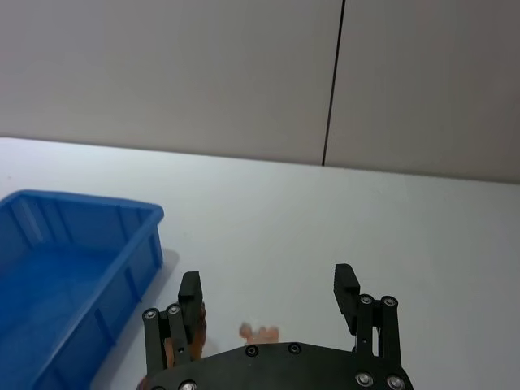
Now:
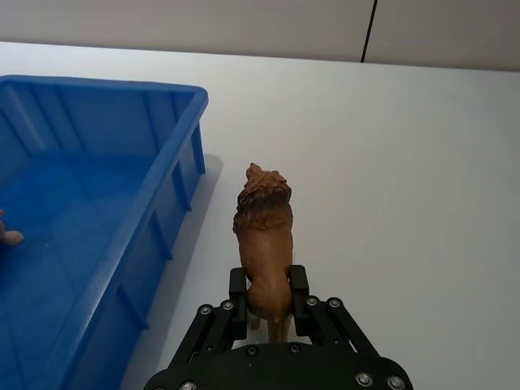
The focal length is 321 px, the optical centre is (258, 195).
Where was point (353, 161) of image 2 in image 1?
[286, 260]
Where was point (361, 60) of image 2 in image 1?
[322, 162]
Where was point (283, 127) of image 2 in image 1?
[237, 226]
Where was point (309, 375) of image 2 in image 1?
on the gripper
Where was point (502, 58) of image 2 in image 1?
[437, 167]
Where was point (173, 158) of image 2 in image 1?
[120, 267]
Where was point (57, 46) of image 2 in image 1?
[74, 145]
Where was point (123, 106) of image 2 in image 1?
[102, 215]
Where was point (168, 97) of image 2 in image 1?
[135, 211]
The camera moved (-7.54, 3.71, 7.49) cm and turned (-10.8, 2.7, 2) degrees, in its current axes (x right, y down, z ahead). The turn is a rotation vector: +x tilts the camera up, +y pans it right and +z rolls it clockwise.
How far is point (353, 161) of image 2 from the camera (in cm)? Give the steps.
Same point in image 1: (286, 260)
Lens distortion: small
Without the rotation = (286, 260) rotated by (10.8, -2.7, -2) degrees = (272, 198)
Disparity in x = 272 - 353 = -81 px
Pixels from centre = 272 - 258 = 14 px
Depth = (focal length · move right - pixels from centre · move ahead) / disparity = (321 · (-7.54) - 14 · 7.49) / (-81) = (-2420.34 - 104.86) / (-81) = -2525.2 / (-81) = 31.2 cm
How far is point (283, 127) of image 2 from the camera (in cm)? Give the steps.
Same point in image 1: (237, 226)
Lens distortion: small
Without the rotation = (237, 226) rotated by (10.8, -2.7, -2) degrees = (222, 166)
Disparity in x = 222 - 283 = -61 px
Pixels from centre = 222 - 258 = -36 px
Depth = (focal length · move right - pixels from centre · move ahead) / disparity = (321 · (-7.54) - (-36) · 7.49) / (-61) = (-2420.34 - (-269.64)) / (-61) = -2150.7 / (-61) = 35.3 cm
